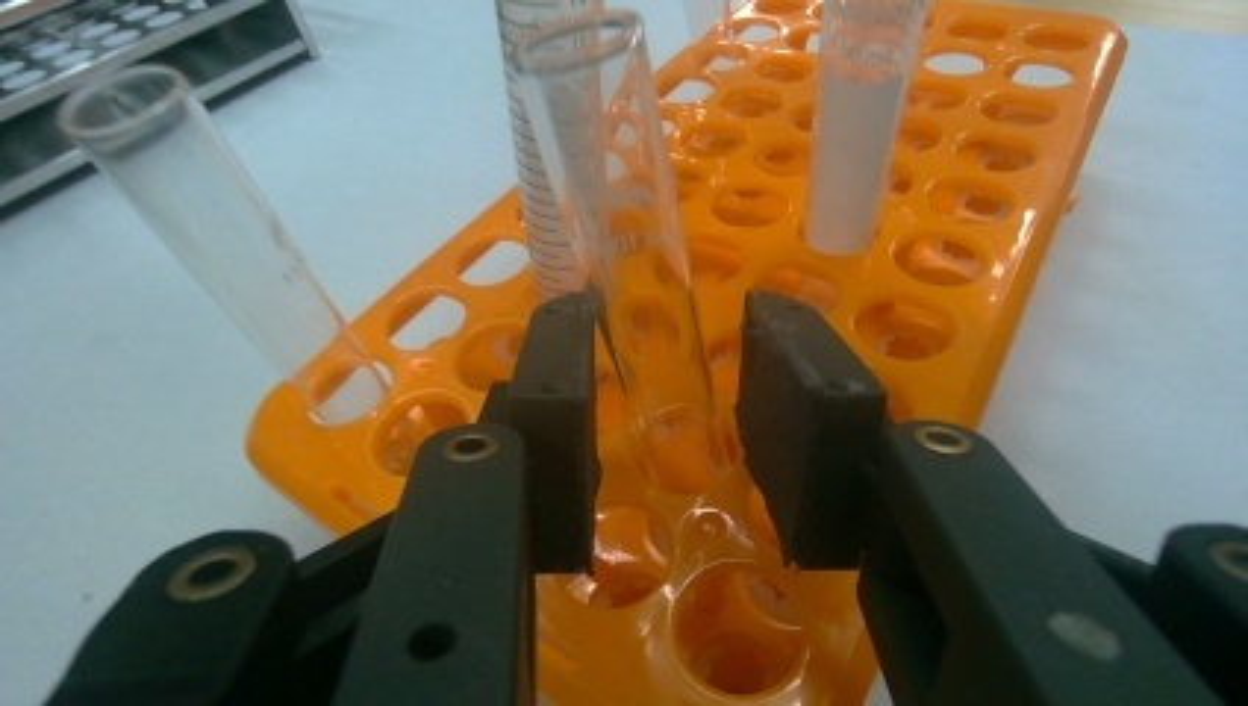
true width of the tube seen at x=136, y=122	0.6 in
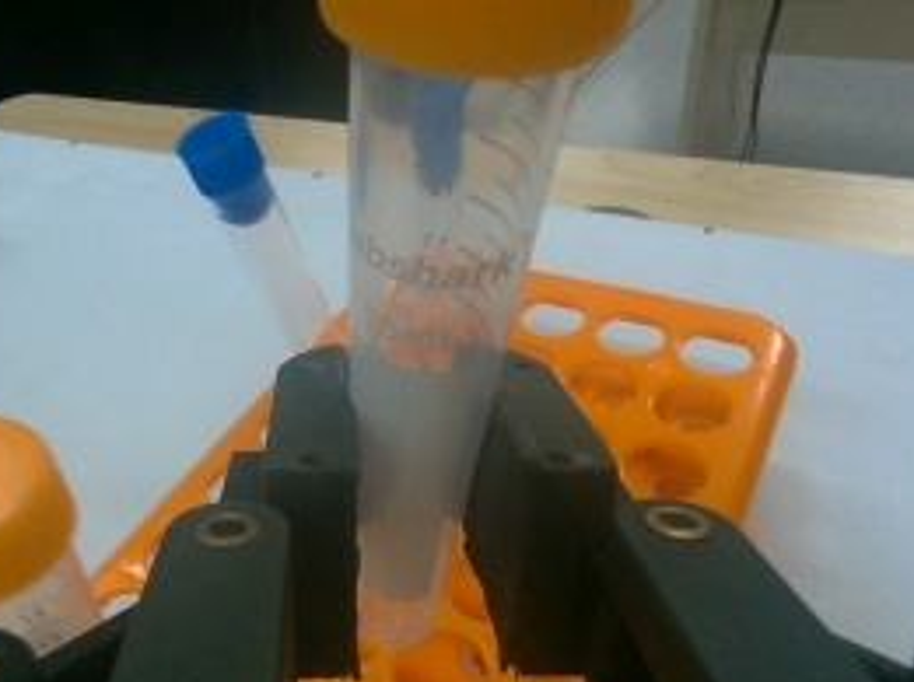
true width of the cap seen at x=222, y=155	0.6 in
